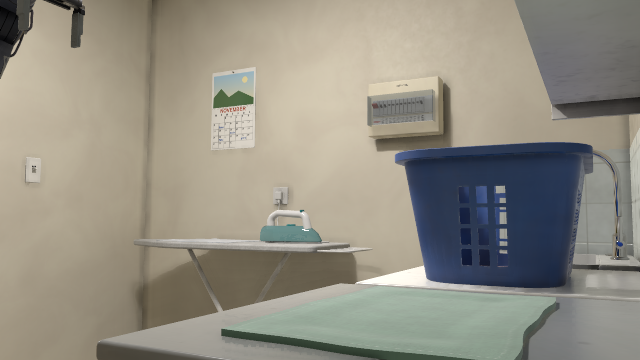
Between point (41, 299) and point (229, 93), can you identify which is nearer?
point (41, 299)

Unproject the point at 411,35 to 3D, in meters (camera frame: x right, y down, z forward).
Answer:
(0.410, -0.647, 2.397)

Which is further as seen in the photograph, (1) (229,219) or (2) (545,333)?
(1) (229,219)

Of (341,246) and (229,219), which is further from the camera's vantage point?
(229,219)

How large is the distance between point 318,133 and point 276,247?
669 millimetres

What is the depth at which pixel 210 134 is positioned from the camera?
9.435 feet

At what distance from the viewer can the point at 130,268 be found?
9.638ft

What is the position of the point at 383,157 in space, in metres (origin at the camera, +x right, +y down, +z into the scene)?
(0.287, -0.102, 2.416)

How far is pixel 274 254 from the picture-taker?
8.661 ft

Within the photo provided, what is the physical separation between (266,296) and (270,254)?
0.680ft

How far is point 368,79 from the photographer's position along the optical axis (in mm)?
2478

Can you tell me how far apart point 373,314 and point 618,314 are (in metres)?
0.341

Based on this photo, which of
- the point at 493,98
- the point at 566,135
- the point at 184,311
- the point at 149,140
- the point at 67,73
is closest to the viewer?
the point at 566,135

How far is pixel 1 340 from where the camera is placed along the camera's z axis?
2.291 metres

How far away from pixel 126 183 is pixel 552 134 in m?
2.148

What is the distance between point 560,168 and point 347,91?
5.292ft

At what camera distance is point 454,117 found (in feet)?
7.490

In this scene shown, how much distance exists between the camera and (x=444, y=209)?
1.075 metres

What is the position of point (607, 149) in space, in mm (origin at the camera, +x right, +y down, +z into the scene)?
(1080, -115, 2011)

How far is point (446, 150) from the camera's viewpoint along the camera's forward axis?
1.047 m

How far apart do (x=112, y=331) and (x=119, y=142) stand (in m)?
1.003

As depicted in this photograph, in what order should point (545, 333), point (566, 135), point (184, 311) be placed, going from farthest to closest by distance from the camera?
point (184, 311)
point (566, 135)
point (545, 333)

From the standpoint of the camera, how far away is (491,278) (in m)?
1.043
